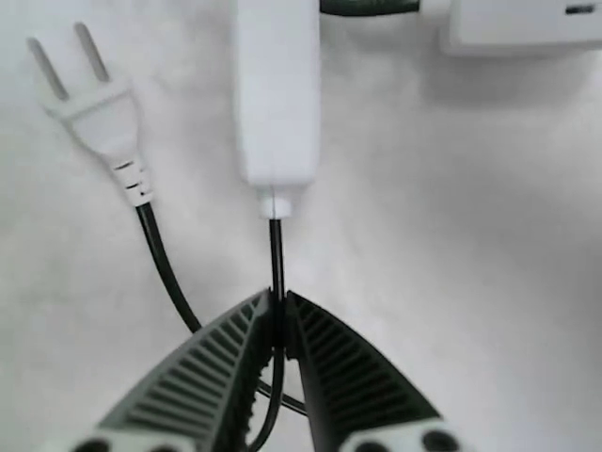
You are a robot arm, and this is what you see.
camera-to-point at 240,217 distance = 15.2 centimeters.
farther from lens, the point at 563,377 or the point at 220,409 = The point at 563,377.
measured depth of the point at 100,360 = 17.2 centimeters.
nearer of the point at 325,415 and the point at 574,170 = The point at 325,415.
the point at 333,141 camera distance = 14.1 centimeters.
